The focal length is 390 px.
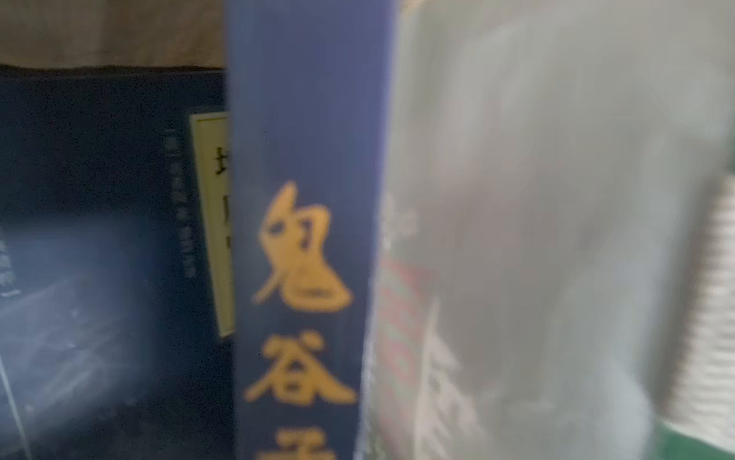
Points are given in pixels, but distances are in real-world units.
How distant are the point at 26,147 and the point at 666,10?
16.4 centimetres

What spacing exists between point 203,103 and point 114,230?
0.056 meters

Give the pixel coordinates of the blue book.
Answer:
[300, 117]

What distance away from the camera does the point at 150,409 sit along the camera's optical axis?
0.153m

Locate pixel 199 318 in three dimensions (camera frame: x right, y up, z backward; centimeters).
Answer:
(-7.2, -3.6, -15.7)

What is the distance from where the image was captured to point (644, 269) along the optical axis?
79 millimetres

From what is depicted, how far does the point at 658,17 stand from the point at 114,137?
5.74 inches

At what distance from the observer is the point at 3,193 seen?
111 mm

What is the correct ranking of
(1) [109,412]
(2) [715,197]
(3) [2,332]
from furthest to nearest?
(1) [109,412] → (3) [2,332] → (2) [715,197]

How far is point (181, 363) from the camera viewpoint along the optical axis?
156 mm

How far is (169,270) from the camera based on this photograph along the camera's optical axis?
14.6cm

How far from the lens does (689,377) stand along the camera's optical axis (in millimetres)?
76

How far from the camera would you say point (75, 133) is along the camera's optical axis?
0.120m

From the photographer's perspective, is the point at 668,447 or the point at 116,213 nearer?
the point at 668,447

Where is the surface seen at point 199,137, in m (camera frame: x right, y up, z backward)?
(-0.066, 0.034, -0.143)

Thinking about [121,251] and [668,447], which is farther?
[121,251]

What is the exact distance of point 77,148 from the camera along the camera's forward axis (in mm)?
121

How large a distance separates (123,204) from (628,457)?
0.155m
